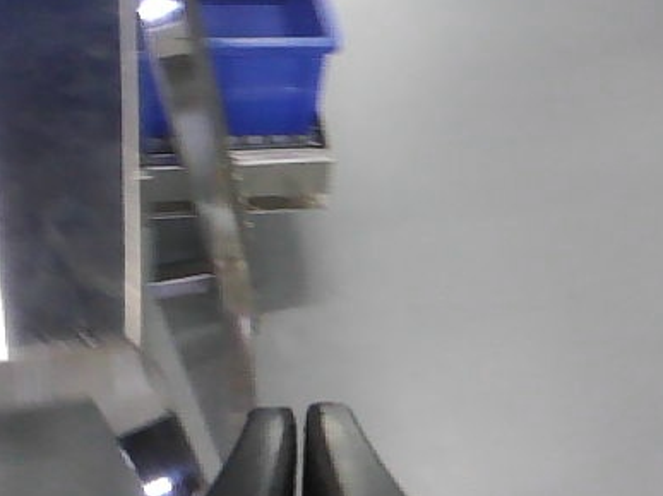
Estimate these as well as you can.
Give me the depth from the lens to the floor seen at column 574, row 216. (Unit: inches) The camera is separated from the floor seen at column 574, row 216 by 54 in.
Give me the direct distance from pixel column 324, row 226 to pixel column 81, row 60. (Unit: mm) From pixel column 324, row 226 to pixel column 81, row 60 it is 1023 mm.
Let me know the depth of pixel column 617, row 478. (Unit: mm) The range from the camera to pixel column 617, row 478 is 1102 mm.
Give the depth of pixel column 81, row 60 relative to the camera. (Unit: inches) From where the picture was taken, pixel column 81, row 60 is about 19 in away.
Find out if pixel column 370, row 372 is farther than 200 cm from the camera No.
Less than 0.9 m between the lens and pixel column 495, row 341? No.
